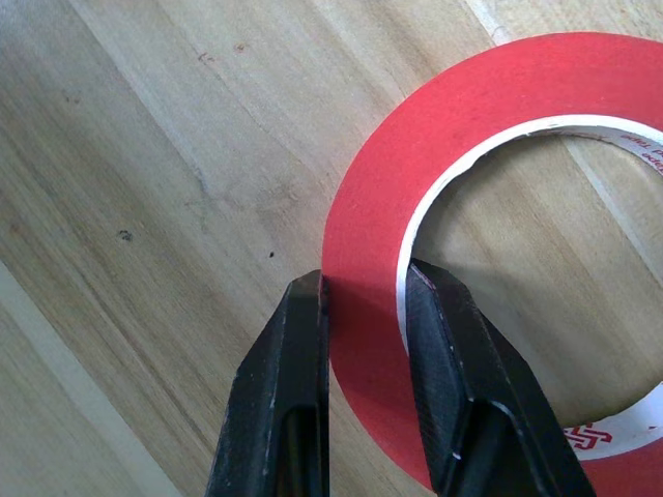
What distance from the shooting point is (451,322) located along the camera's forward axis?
71 millimetres

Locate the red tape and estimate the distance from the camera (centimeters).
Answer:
(496, 134), 9.2 centimeters

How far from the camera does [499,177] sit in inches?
4.14

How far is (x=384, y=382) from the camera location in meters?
0.094

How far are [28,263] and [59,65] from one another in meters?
0.055

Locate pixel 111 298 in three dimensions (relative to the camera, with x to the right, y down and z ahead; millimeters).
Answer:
(-60, 15, 114)

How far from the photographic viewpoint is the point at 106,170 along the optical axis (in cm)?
11.1

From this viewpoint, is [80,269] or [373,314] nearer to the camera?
[373,314]

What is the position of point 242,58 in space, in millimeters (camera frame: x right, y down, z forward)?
(-22, -50, 107)

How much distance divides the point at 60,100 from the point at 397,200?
0.095 meters

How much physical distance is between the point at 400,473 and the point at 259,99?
10.5 cm

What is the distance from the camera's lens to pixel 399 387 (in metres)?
0.093

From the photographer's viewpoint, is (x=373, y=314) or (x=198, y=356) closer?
(x=373, y=314)

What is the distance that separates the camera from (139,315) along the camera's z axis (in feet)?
0.372

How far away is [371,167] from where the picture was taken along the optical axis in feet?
0.320

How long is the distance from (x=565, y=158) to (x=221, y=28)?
9.5cm

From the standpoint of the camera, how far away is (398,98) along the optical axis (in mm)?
107
